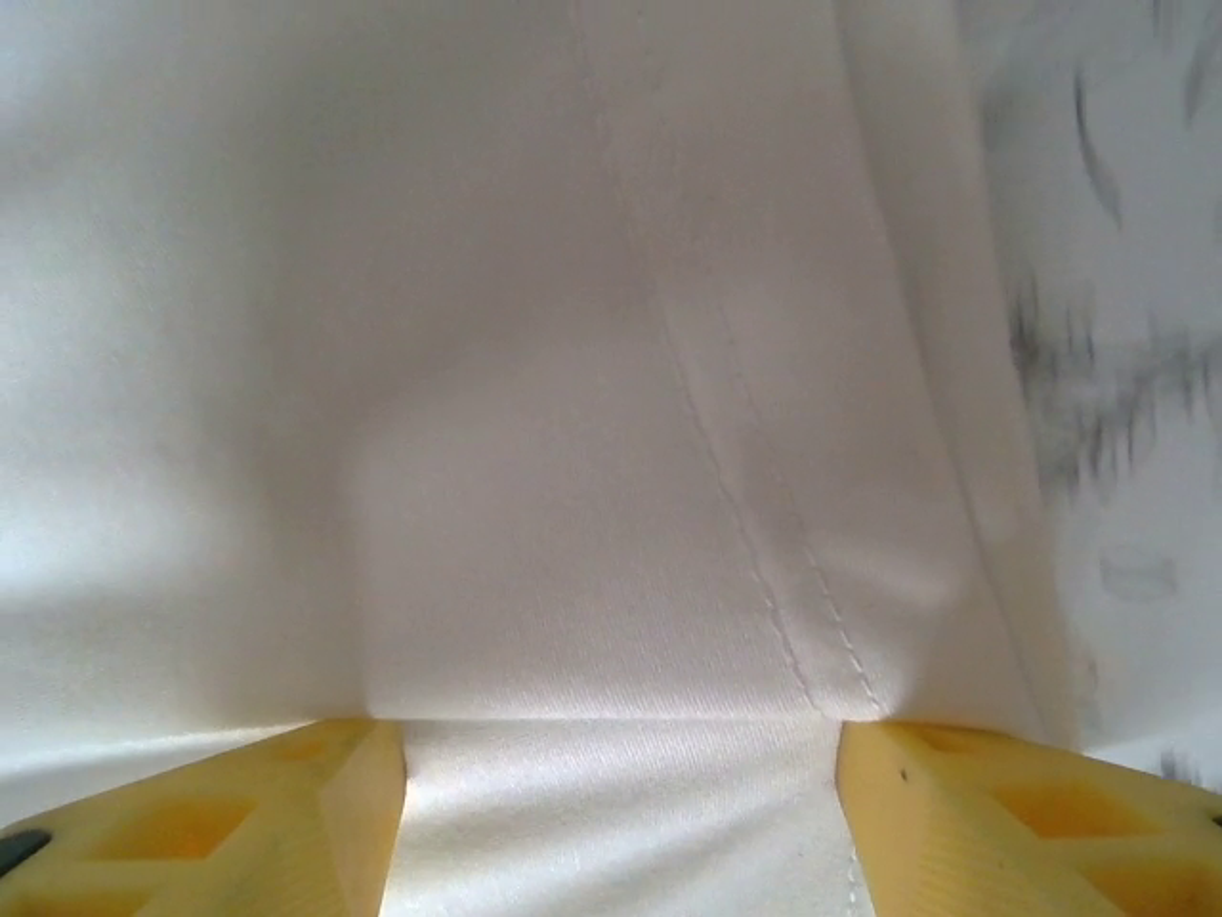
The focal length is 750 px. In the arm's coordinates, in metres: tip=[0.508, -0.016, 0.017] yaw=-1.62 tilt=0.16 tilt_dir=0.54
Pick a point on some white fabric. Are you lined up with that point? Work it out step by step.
White fabric: at (503, 363)
Where the gripper would land: (626, 742)
Error right in the picture ≈ -0.012 m
Error up in the picture ≈ 0.047 m
Picture right, in the arm's axes = (cos(yaw), sin(yaw)) = (cos(-1.62), sin(-1.62)) = (-0.049, -0.999)
Picture up, in the arm's axes = (-sin(yaw), cos(yaw)) = (0.999, -0.049)
Move = error right · picture right + error up · picture up = -0.012 · (-0.049, -0.999) + 0.047 · (0.999, -0.049) = (0.048, 0.010) m
Target = tip + move = (0.508, -0.016) + (0.048, 0.010) = (0.556, -0.006) m
Distance to move = √(0.048² + 0.010²) = 0.049 m
Lined up (within 0.02 m)? 0.049 ≥ 0.02, so no
